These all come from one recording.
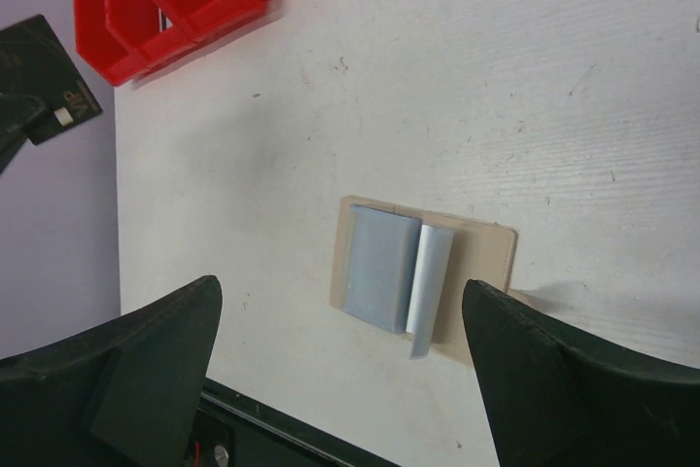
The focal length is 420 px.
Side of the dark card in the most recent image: left.
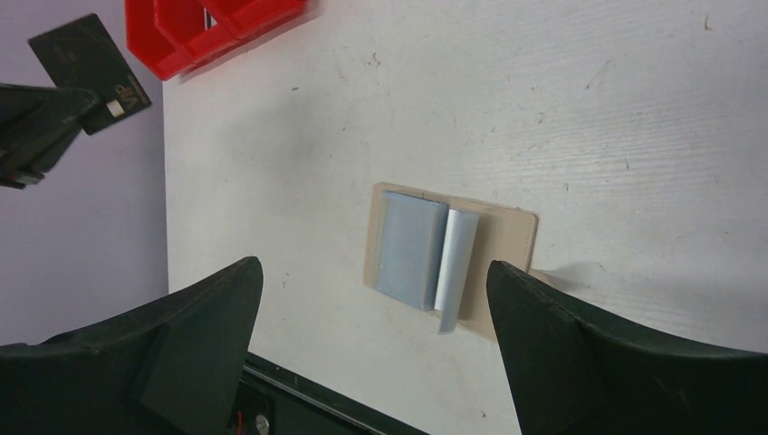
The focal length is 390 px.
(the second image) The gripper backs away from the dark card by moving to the right.
